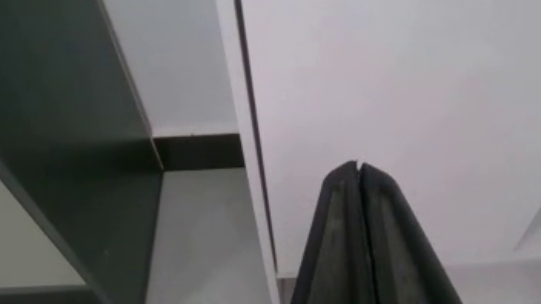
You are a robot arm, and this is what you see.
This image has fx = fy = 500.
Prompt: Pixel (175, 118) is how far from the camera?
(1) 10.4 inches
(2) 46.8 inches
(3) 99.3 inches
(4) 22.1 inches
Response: (4) 22.1 inches

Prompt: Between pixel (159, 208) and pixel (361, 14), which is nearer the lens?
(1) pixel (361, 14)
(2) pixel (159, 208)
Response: (1) pixel (361, 14)

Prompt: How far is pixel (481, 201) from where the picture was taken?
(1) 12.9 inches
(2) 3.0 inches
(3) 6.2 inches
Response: (1) 12.9 inches

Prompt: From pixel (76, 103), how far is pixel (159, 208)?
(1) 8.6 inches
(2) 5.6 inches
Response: (1) 8.6 inches

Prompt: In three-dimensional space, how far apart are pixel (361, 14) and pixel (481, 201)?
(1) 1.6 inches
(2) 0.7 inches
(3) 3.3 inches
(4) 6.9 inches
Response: (4) 6.9 inches

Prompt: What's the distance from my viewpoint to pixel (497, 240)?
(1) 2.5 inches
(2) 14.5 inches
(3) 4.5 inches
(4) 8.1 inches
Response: (2) 14.5 inches

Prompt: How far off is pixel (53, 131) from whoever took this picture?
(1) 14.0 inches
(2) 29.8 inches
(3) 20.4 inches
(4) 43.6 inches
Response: (1) 14.0 inches

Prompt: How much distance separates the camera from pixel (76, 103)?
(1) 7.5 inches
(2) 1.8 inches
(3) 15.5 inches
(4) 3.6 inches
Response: (3) 15.5 inches

